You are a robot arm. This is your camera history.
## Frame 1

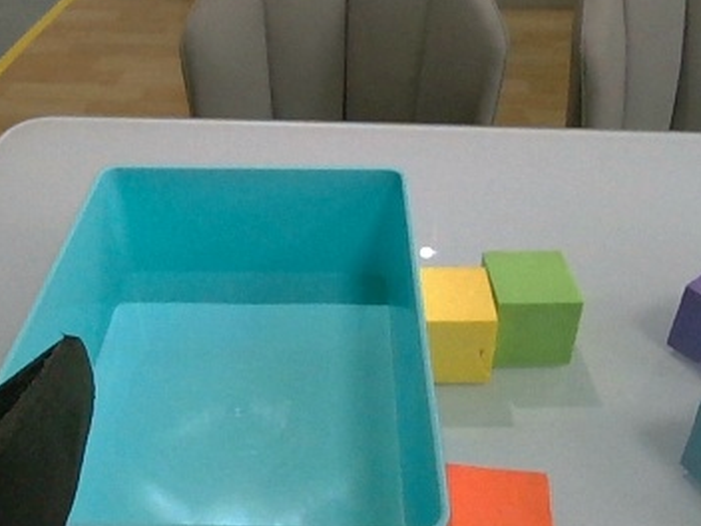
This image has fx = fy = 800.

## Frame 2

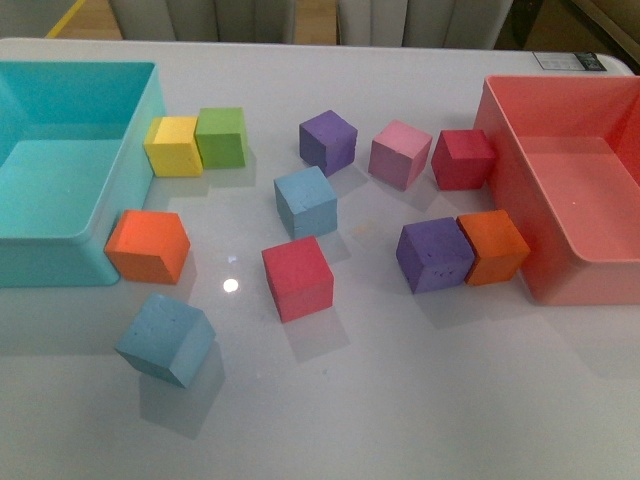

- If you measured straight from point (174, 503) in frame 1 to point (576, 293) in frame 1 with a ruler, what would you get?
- Approximately 299 mm.
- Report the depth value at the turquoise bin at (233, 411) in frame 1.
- Approximately 548 mm.
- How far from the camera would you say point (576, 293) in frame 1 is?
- Approximately 559 mm.
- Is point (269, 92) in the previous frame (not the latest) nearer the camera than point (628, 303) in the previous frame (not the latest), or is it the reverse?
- Point (628, 303) in the previous frame (not the latest).
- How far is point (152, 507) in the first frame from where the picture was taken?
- Approximately 486 mm.
